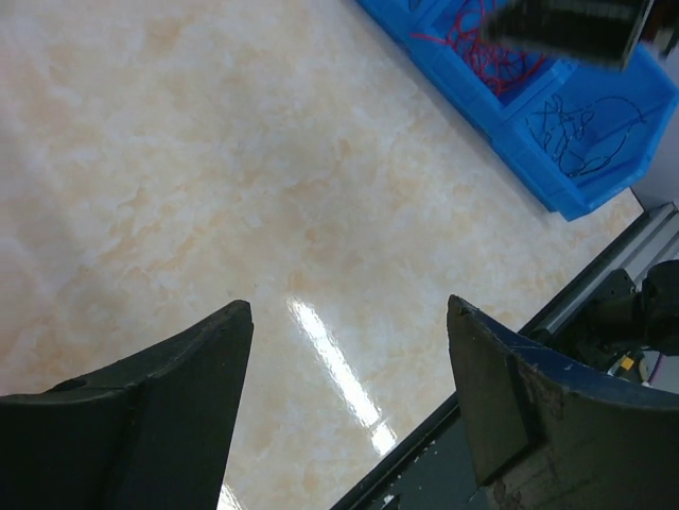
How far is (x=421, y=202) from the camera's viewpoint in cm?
47.0

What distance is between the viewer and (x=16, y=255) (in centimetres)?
30.3

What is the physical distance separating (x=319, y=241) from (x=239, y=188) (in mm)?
91

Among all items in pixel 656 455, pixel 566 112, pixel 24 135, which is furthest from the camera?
pixel 566 112

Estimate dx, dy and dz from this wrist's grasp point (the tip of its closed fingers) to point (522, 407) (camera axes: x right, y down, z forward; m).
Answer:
(0.035, 0.012, -0.065)

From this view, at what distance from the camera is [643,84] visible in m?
0.56

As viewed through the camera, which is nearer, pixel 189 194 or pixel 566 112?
pixel 189 194

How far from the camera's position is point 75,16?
0.37 metres

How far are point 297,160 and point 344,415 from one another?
0.815 ft

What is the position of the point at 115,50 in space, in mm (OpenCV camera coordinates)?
(-212, -189, 378)

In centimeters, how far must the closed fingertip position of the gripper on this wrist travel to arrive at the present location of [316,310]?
23.8

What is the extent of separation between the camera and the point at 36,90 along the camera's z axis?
0.34 meters

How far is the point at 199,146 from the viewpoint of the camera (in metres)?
0.39

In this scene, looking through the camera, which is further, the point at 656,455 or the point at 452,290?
the point at 452,290

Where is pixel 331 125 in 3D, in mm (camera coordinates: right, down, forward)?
(-15, -141, 451)

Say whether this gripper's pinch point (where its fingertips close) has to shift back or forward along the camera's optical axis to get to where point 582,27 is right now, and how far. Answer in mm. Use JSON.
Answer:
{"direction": "forward", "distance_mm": 63}

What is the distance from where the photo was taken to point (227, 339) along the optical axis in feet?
0.40

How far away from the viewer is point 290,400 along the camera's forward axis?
35.2 cm

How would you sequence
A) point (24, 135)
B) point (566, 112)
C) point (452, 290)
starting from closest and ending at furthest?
point (24, 135) → point (452, 290) → point (566, 112)

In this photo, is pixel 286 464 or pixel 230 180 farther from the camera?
pixel 230 180

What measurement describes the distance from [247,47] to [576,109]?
0.50 m

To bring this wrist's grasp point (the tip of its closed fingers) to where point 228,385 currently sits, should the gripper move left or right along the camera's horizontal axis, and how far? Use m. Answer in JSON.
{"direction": "left", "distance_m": 0.035}

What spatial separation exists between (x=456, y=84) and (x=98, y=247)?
0.42 m

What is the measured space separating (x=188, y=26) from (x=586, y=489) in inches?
19.06

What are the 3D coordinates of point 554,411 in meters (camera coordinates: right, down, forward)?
(0.036, 0.027, 0.071)

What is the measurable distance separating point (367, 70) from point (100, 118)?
0.29 meters

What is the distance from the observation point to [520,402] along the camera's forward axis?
0.09 meters
